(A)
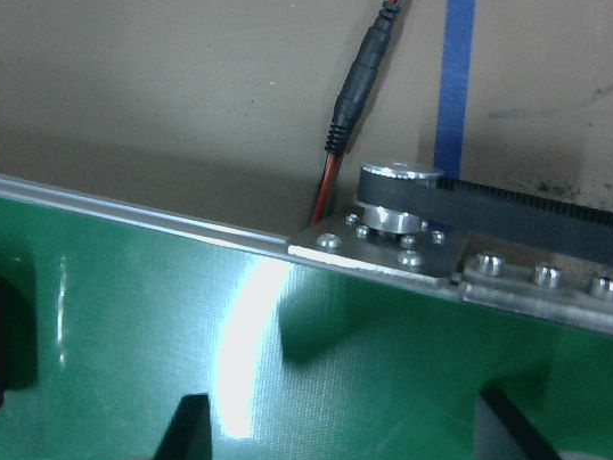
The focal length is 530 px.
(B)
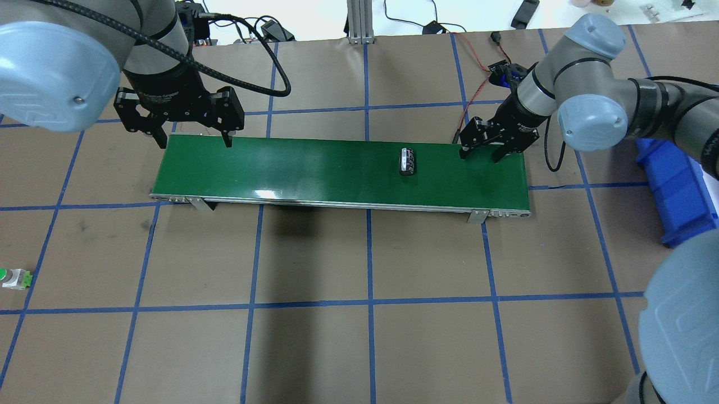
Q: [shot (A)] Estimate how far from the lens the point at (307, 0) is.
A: 0.207 m.
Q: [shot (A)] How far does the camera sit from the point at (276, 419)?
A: 0.170 m.
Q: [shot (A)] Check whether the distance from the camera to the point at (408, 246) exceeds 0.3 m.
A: No.
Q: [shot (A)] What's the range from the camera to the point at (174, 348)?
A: 0.178 m.
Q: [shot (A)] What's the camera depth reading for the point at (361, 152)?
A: 0.212 m.
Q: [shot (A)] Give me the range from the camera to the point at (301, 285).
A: 0.156 m.
